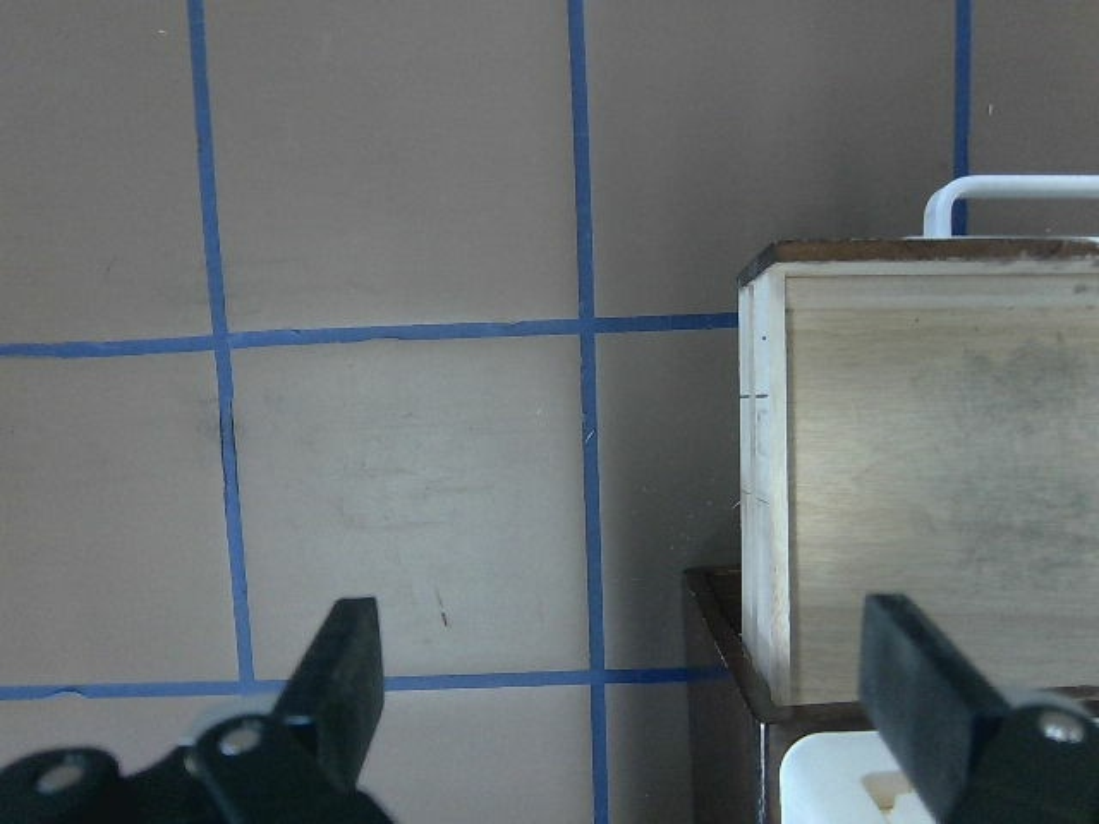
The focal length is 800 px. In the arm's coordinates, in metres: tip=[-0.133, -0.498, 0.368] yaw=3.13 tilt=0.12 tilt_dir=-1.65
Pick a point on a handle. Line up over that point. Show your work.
Handle: pixel (998, 187)
Where the gripper would land: (590, 419)
Gap right in the picture ≈ 0.188 m
Gap up in the picture ≈ 0.119 m
Picture right, in the arm's axes = (cos(yaw), sin(yaw)) = (cos(3.13), sin(3.13)) = (-1.000, 0.012)
Picture up, in the arm's axes = (-sin(yaw), cos(yaw)) = (-0.012, -1.000)
Move = gap right · picture right + gap up · picture up = 0.188 · (-1.000, 0.012) + 0.119 · (-0.012, -1.000) = (-0.189, -0.117) m
Target = tip + move = (-0.133, -0.498) + (-0.189, -0.117) = (-0.322, -0.615) m
Distance to move = √((-0.189)² + (-0.117)²) = 0.222 m
Lined up before moving (within 0.02 m)? 0.222 ≥ 0.02, so no
